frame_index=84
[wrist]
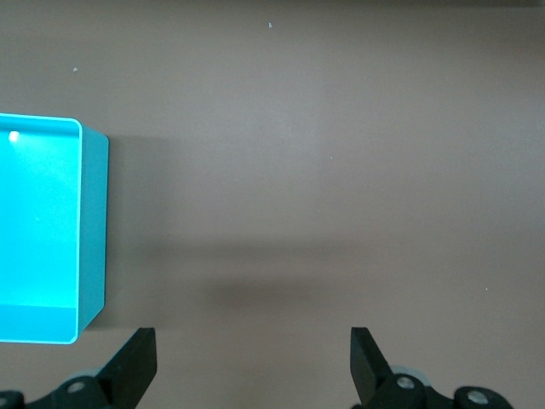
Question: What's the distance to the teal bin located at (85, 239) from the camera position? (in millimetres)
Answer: The depth of the teal bin located at (85, 239) is 479 mm.

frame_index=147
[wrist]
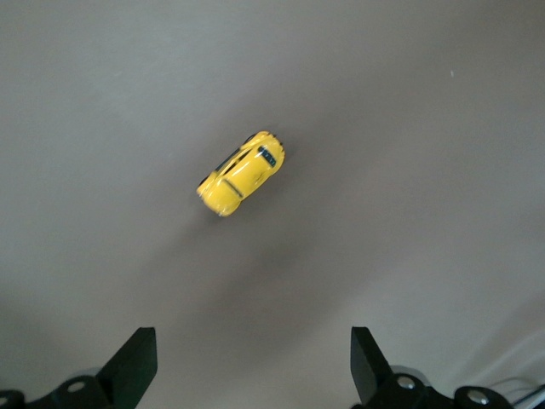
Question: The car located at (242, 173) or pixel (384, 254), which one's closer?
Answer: In this photo, of pixel (384, 254) and the car located at (242, 173), the one closer to the camera is the car located at (242, 173).

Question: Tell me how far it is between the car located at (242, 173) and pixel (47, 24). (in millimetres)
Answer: The Euclidean distance from the car located at (242, 173) to pixel (47, 24) measures 226 mm.

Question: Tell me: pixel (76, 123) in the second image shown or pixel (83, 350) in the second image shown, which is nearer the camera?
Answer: Comparing pixel (76, 123) in the second image shown with pixel (83, 350) in the second image shown, the nearer to the camera is pixel (76, 123) in the second image shown.

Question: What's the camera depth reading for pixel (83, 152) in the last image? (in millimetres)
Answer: Pixel (83, 152) in the last image appears at a camera distance of 344 mm.

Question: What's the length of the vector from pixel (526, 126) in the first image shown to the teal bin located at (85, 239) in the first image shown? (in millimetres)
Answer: The straight-line distance between pixel (526, 126) in the first image shown and the teal bin located at (85, 239) in the first image shown is 748 mm.

